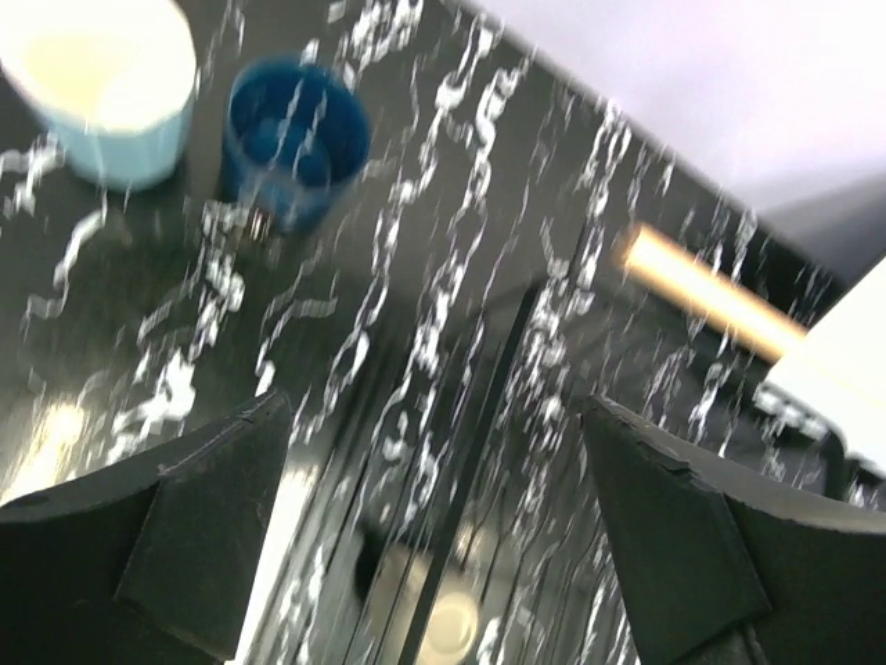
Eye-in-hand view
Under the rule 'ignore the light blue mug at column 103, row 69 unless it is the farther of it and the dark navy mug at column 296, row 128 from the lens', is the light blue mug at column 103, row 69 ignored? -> yes
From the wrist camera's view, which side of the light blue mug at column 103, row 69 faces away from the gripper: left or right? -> left
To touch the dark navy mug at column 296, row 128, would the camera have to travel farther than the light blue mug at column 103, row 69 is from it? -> yes
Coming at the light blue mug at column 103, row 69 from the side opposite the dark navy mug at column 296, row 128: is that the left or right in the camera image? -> left
